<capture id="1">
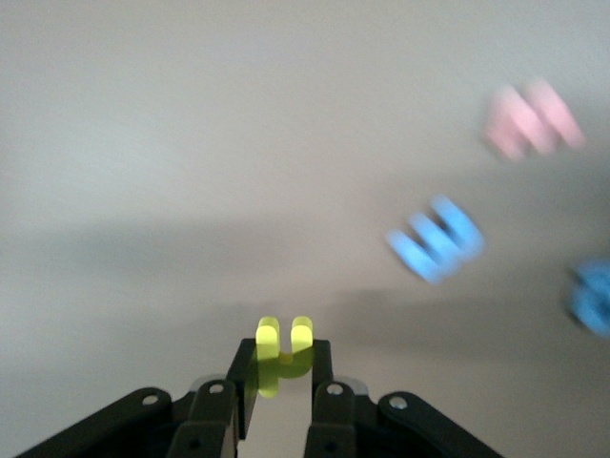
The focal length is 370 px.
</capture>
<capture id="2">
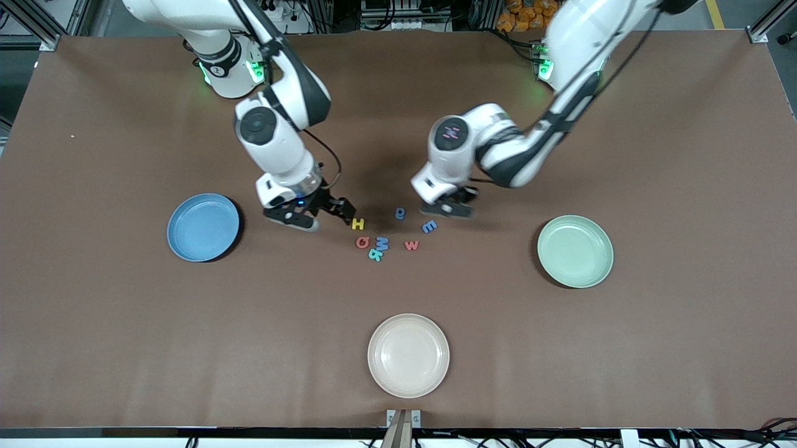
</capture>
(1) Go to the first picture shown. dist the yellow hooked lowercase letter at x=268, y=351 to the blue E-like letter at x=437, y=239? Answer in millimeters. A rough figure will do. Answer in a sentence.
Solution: The direct distance between the yellow hooked lowercase letter at x=268, y=351 and the blue E-like letter at x=437, y=239 works out to 101 mm.
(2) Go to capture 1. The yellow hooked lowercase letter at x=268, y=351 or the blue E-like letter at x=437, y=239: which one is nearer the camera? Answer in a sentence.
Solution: In the depth comparison of the yellow hooked lowercase letter at x=268, y=351 and the blue E-like letter at x=437, y=239, the closer one is the yellow hooked lowercase letter.
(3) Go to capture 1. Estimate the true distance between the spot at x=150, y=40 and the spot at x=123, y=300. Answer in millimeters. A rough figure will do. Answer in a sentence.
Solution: A string stretched from the spot at x=150, y=40 to the spot at x=123, y=300 would measure 146 mm.
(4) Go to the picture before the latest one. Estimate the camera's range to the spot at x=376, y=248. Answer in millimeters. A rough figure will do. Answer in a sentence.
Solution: Along the camera's viewing axis, the spot at x=376, y=248 is 197 mm out.
